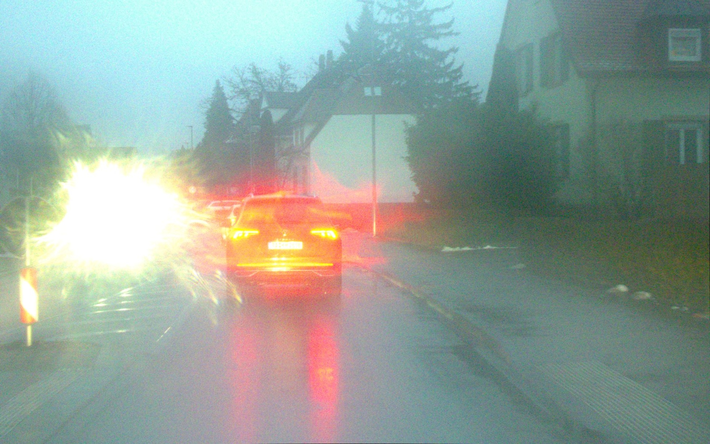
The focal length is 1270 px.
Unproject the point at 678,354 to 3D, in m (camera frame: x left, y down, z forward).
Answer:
(-3.05, 1.27, 11.88)

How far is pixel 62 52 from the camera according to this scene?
1185cm

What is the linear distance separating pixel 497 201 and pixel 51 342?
76.5ft

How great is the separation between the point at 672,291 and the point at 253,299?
6.11m

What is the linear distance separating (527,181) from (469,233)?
2.10m

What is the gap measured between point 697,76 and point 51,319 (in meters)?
28.2

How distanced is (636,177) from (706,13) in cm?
579

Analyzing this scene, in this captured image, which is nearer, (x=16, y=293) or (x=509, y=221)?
(x=16, y=293)

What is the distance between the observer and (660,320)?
1424 centimetres

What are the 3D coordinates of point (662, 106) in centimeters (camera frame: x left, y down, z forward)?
(-897, -319, 3676)

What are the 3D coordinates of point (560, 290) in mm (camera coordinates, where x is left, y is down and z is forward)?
(-3144, 1099, 19217)

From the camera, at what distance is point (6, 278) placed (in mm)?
11732

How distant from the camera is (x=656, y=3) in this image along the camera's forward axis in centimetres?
3837

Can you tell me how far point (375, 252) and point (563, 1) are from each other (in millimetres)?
22923

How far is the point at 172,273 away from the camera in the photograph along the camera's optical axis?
18.6 metres

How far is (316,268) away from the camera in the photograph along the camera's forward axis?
1876cm

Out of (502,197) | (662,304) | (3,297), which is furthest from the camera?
(502,197)

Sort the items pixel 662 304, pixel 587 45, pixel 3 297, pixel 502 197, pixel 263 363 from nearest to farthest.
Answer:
pixel 3 297 < pixel 662 304 < pixel 263 363 < pixel 502 197 < pixel 587 45

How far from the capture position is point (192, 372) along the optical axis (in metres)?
11.2

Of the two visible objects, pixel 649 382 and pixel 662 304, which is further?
pixel 662 304

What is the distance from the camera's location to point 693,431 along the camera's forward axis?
839 centimetres

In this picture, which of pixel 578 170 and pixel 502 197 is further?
pixel 578 170

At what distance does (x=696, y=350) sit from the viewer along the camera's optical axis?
12093 mm
